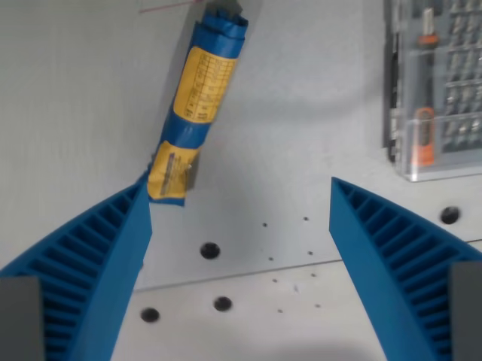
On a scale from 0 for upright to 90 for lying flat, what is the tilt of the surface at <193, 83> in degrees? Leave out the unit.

65

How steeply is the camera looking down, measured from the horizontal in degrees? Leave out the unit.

64

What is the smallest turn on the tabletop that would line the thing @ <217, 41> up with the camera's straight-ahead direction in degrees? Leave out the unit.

23

